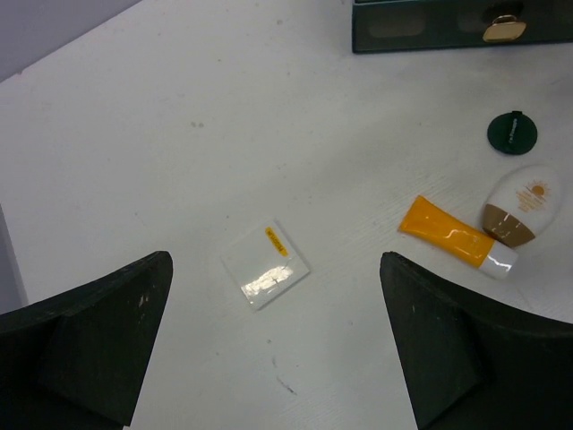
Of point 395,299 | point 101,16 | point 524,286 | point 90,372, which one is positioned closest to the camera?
point 90,372

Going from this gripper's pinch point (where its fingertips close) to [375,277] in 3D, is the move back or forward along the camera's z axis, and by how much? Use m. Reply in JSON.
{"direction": "forward", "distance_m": 0.235}

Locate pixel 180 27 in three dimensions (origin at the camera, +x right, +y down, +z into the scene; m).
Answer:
(-0.157, -0.277, 0.500)

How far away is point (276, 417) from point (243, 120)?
13.81 inches

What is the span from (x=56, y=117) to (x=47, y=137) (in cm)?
3.2

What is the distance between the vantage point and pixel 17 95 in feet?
1.708

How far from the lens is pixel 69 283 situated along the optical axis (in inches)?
17.36

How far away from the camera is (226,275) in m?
0.411

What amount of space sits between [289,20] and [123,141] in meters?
0.281

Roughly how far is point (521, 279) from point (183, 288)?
1.221 feet

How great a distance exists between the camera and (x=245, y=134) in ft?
1.467

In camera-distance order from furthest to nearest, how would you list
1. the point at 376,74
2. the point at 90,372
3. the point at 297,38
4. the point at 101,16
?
the point at 101,16
the point at 297,38
the point at 376,74
the point at 90,372

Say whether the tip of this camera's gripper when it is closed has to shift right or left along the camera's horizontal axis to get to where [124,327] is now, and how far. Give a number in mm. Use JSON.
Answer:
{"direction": "left", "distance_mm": 45}

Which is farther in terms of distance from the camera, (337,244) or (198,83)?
(198,83)

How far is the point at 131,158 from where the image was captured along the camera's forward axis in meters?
0.466

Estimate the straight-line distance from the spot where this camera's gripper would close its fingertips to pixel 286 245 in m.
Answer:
0.247

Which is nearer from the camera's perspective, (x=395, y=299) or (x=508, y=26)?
(x=395, y=299)

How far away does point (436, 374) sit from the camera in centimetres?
9.4

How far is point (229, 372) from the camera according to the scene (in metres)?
0.387

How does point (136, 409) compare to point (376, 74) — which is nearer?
point (136, 409)

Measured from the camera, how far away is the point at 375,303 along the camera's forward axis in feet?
1.243

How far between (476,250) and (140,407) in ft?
1.335

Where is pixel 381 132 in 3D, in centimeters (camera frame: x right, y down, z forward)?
(11.2, -10.5, 41.9)

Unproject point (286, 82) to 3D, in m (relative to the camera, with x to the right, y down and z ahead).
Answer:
(-0.003, -0.178, 0.454)

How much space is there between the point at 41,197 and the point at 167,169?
7.37 inches

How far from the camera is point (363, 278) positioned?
0.386 meters

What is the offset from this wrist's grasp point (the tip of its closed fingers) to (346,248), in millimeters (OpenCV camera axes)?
(71, 16, 247)
